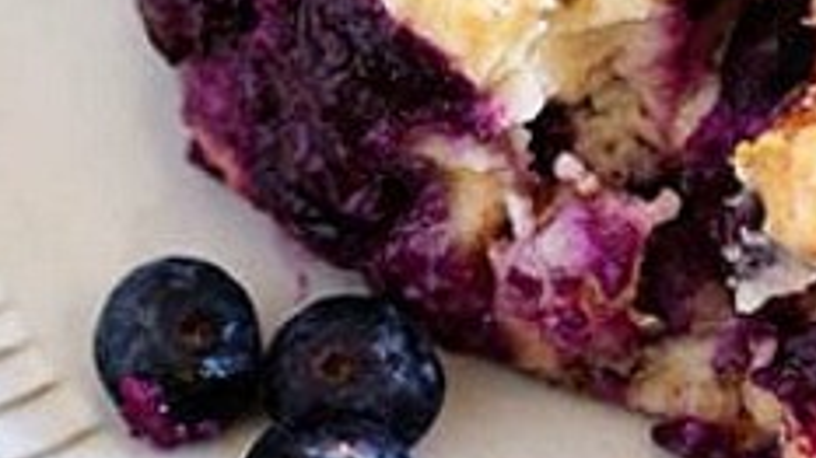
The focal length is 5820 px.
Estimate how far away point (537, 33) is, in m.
0.436
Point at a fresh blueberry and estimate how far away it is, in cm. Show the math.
Pixel: (176, 351)
Edges: (169, 256), (187, 442)
Size in the image = sqrt((187 - 169)^2 + (442 - 256)^2) = 187 px
Physical size ≈ 1.4 cm
Depth = focal length * physical size / size in the image = 5820 * 1.4 / 187 = 43.6 cm
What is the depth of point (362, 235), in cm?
45.4
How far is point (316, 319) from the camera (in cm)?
44.8
